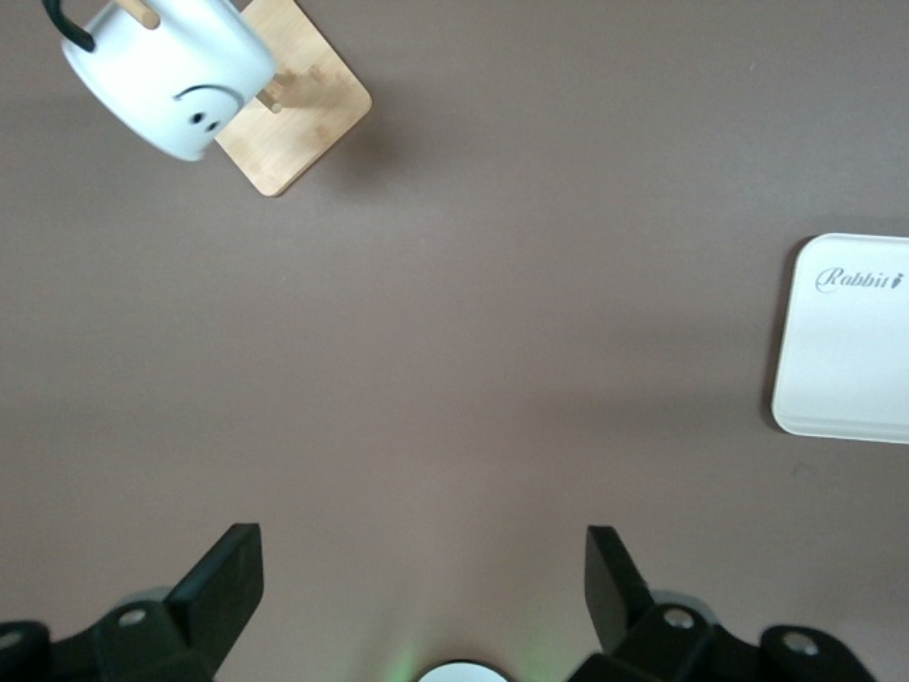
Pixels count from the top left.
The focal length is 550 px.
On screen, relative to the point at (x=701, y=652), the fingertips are higher.
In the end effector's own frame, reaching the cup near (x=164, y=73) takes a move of 15.9 cm left, 20.5 cm up and 16.7 cm forward.
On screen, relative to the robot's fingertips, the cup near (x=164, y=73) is higher.
